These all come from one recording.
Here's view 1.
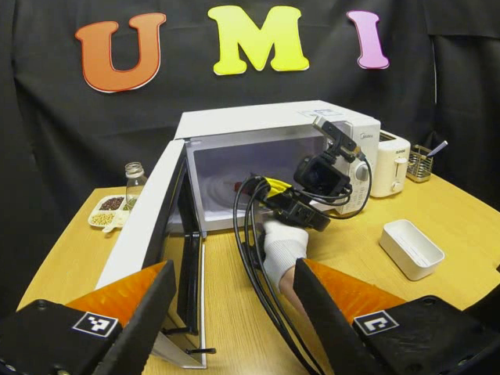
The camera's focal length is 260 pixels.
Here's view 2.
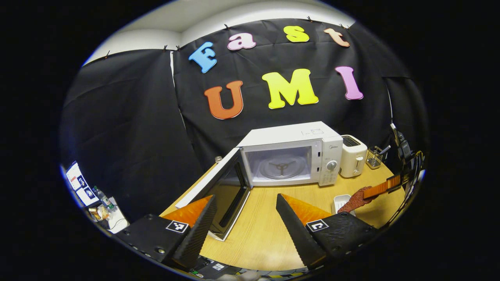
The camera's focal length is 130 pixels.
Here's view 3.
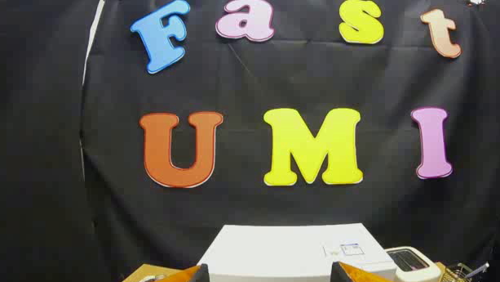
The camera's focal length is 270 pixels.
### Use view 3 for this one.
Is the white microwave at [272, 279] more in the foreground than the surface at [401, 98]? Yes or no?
Yes

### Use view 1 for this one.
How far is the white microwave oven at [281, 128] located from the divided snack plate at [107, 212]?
About 47.9 centimetres

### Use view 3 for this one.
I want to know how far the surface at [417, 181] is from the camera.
About 80.0 centimetres

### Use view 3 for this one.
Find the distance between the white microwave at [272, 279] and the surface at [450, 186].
About 81.4 centimetres

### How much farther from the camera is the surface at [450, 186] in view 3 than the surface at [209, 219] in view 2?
65.8 centimetres

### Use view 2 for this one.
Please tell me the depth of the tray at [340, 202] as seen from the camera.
About 30.8 centimetres

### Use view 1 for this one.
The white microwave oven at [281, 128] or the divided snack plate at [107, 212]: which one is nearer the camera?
The white microwave oven

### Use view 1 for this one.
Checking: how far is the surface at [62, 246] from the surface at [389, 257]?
About 68.8 centimetres

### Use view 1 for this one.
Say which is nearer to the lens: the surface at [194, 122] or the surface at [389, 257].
The surface at [389, 257]

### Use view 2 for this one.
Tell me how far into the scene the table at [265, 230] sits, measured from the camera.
About 30.3 centimetres

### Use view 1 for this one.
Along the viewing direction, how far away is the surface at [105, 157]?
About 71.7 centimetres

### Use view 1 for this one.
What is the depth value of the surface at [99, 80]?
About 61.5 centimetres

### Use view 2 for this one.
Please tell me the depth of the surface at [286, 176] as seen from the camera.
About 50.7 centimetres

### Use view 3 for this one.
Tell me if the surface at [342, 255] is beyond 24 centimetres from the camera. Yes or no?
Yes

